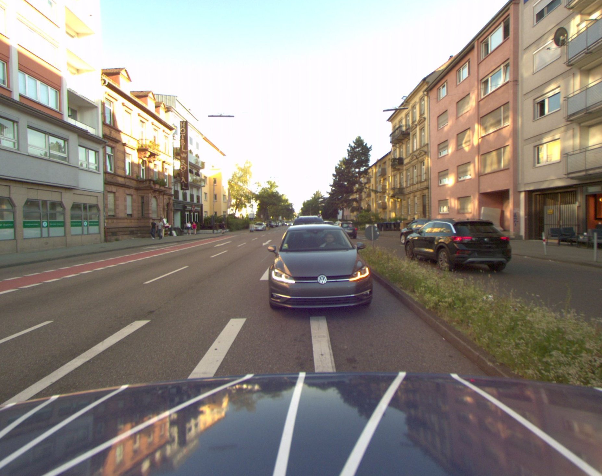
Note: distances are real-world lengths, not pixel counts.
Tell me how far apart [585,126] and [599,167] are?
9.72 ft

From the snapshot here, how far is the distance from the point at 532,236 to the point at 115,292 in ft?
72.7

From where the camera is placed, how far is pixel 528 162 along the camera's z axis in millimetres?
18008

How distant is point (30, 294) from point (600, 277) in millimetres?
15744

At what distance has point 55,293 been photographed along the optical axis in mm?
7827

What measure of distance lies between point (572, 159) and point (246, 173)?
48.8m

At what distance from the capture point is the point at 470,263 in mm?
7509

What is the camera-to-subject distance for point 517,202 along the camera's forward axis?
19.0 metres

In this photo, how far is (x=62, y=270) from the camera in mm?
11766

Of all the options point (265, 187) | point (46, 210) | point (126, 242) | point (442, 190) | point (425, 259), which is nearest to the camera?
point (425, 259)

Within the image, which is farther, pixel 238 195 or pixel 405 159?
pixel 238 195

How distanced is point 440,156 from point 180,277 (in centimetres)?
2898

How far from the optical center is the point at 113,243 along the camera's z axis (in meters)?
24.1

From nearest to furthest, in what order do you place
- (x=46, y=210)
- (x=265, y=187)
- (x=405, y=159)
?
(x=46, y=210)
(x=405, y=159)
(x=265, y=187)

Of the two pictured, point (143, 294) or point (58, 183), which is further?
point (58, 183)

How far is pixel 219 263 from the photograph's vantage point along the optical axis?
1236 cm

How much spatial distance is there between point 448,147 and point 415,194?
854 centimetres

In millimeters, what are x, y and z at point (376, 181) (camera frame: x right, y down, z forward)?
(14235, -10632, 55477)

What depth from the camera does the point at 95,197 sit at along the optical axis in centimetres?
2243

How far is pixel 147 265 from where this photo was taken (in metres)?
12.3

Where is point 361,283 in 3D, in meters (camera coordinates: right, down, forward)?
(0.98, 0.74, 4.87)

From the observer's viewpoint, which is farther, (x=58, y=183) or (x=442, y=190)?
(x=442, y=190)

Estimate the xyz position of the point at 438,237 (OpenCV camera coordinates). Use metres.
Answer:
(4.34, -0.02, 9.32)
